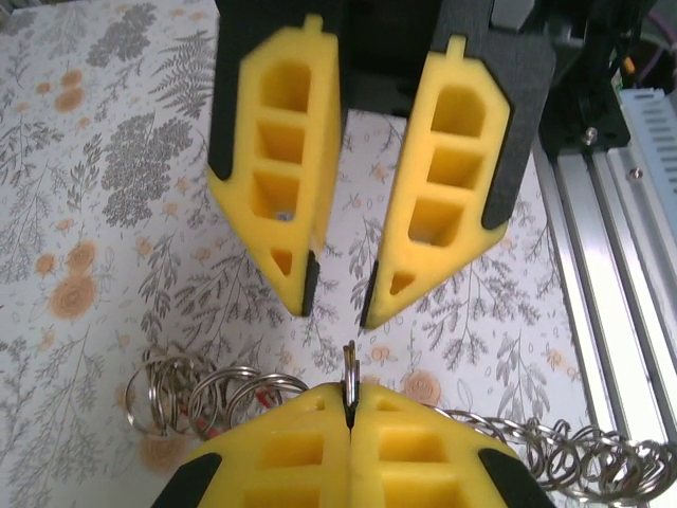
The depth of pixel (187,161) is 0.438m.
From the viewpoint of this photo, pixel (487,278) is 0.333m away.
In this image, the depth of pixel (172,151) is roughly 0.448m.
